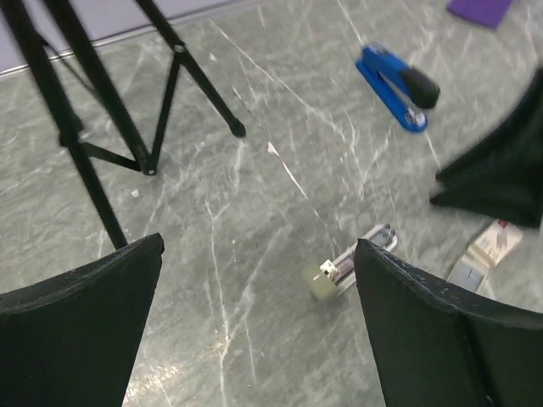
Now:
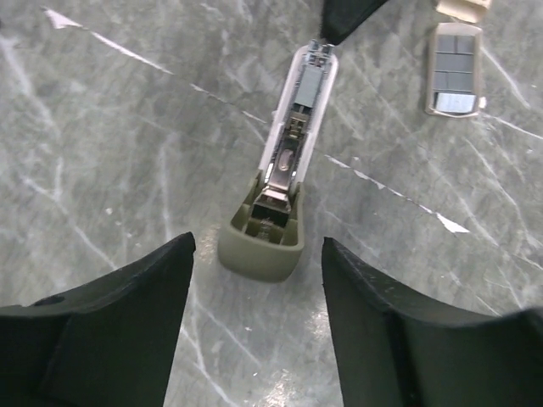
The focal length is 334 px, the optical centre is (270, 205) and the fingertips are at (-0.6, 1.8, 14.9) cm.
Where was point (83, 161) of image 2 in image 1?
[238, 211]
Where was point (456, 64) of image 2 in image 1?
[468, 281]
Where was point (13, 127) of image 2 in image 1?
[218, 178]
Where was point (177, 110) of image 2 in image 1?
[299, 217]
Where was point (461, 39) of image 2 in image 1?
[475, 271]
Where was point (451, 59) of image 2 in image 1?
[466, 277]
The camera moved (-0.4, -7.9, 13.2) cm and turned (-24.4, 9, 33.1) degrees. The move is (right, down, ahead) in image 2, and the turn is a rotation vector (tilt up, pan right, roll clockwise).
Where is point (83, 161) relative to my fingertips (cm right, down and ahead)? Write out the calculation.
Match in image 1: (238, 211)
Lens distortion: small
Corrected for the turn = (238, 211) rotated by (24.4, -9, -33.1) degrees = (148, 103)
Parallax in x = 148 - 83 = 65 px
Pixels from centre = 148 - 270 = -122 px
Depth = (focal length * move right - pixels from centre * move ahead) / parallax = (334 * (-0.4) - (-122) * 13.2) / 65 = (-133.6 - (-1610.4)) / 65 = 1476.8 / 65 = 22.7 cm
Right of the camera ≈ -12.8 cm
Down from the camera ≈ -3.1 cm
Offset = (right, down, depth) - fingertips = (-12.8, -3.1, 22.7) - (-0.6, 1.8, 14.9) = (-12.2, -4.9, 7.8) cm
Would closing now pinch that exact spot? no
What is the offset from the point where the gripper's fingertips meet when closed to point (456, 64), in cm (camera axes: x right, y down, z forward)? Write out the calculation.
Match in image 1: (468, 281)
Lens distortion: small
Corrected for the turn = (468, 281) rotated by (24.4, -9, -33.1) degrees = (383, 39)
Parallax in x = 383 - 456 = -73 px
Pixels from centre = 383 - 270 = 113 px
Depth = (focal length * move right - pixels from centre * move ahead) / parallax = (334 * (-0.4) - 113 * 13.2) / (-73) = (-133.6 - 1491.6) / (-73) = -1625.2 / (-73) = 22.3 cm
Right of the camera ≈ 12.6 cm
Down from the camera ≈ -9.5 cm
Offset = (right, down, depth) - fingertips = (12.6, -9.5, 22.3) - (-0.6, 1.8, 14.9) = (13.2, -11.3, 7.4) cm
Would closing now pinch that exact spot? no
